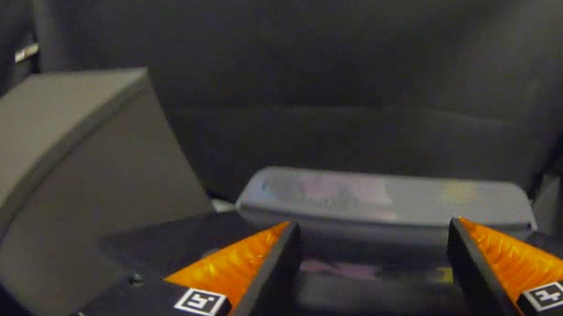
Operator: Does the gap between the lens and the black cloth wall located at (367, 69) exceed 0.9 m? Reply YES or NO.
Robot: NO.
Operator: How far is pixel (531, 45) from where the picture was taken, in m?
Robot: About 0.469 m from the camera.
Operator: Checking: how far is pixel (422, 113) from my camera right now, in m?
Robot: Pixel (422, 113) sits about 0.682 m away.
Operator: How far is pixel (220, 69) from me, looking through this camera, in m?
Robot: 0.737 m.
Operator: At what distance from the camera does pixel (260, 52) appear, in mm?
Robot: Estimated at 676 mm.
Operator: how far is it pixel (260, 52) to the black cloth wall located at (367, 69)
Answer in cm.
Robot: That's roughly 25.7 cm.
